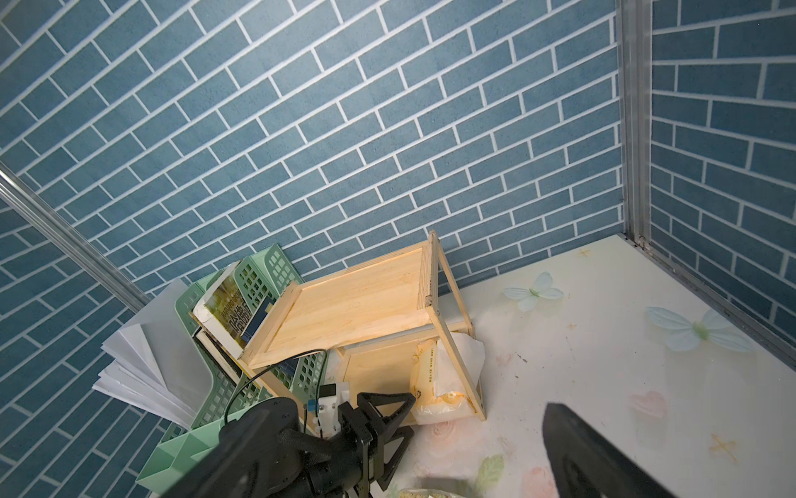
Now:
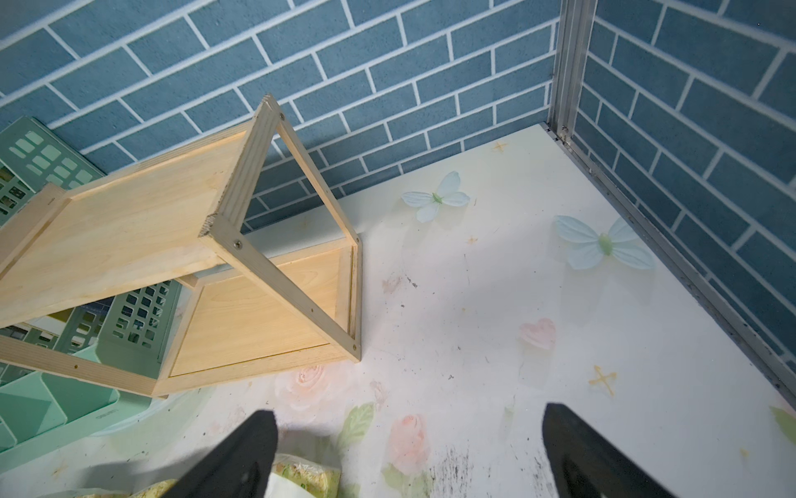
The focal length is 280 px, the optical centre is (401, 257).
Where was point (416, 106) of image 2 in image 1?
[512, 226]
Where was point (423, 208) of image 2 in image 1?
[522, 300]
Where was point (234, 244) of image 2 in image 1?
[437, 313]
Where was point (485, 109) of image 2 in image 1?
[567, 225]
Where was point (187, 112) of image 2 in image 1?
[359, 237]
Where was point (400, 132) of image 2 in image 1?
[498, 244]
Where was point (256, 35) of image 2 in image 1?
[412, 193]
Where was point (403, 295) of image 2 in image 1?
[516, 368]
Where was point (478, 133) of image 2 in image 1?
[562, 242]
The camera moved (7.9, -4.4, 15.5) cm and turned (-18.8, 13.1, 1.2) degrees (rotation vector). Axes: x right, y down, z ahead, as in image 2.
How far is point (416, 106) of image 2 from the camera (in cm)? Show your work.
Same point in image 1: (512, 226)
Lens distortion: small, but non-square pixels can throw off triangulation
Depth by eye ~ 47.6 cm
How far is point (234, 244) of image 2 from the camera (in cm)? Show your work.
Same point in image 1: (437, 313)
Lens distortion: small
With the camera's turn undone = (437, 313) rotated by (18.8, -13.1, -1.2) degrees = (372, 220)
Disparity in x = 372 - 234 = 138 px
Pixels from centre = 372 - 401 = -29 px
Depth = (focal length * move right - pixels from centre * move ahead) / disparity = (280 * 7.9 - (-29) * 15.5) / 138 = (2212 - (-449.5)) / 138 = 2661.5 / 138 = 19.3 cm
